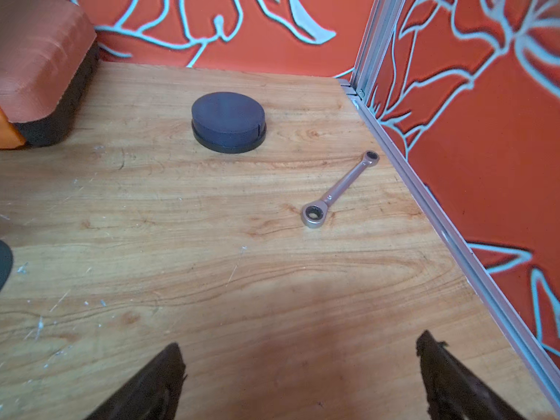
The breadth of the dark round disc @ (229, 126) is about 76 millimetres.
